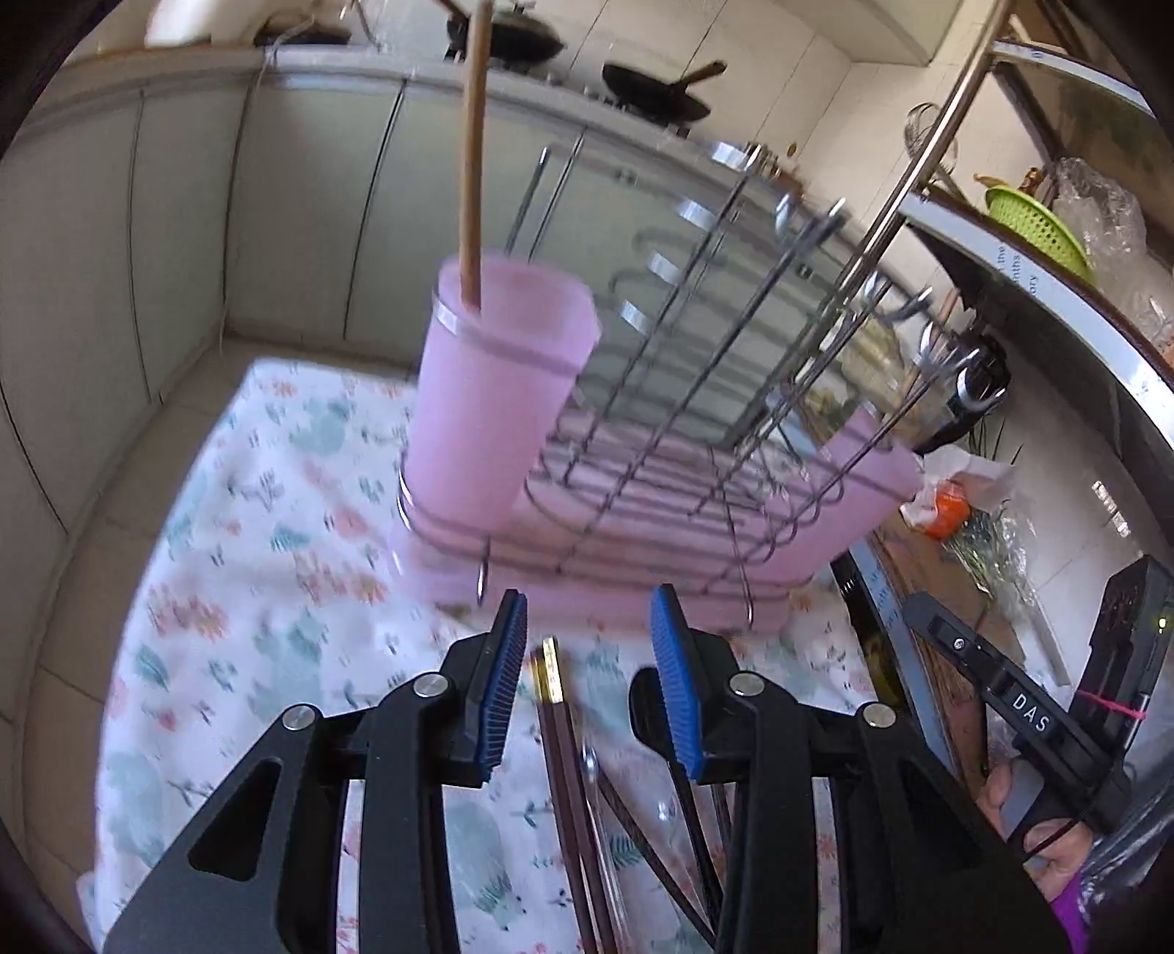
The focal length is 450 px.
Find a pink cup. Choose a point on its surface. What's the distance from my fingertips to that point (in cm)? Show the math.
Where the fingertips would meet: at (588, 601), depth: about 13.1 cm
Pink cup: at (499, 372), depth: about 14.0 cm
Ahead = object depth - fingertip depth = 14.0 - 13.1 = 0.9 cm
Right of the fingertips: about -2.9 cm
Down from the fingertips: about -7.1 cm
Straight-line distance = sqrt(ahead^2 + right^2 + down^2) = sqrt(0.9^2 + (-2.9)^2 + (-7.1)^2) = 7.7 cm
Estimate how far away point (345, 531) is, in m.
0.23
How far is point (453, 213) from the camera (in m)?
0.82
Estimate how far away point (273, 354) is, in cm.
93.1
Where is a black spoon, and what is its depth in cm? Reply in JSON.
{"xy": [646, 700], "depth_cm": 23.3}
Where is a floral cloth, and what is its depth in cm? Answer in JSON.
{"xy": [266, 604], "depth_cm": 18.4}
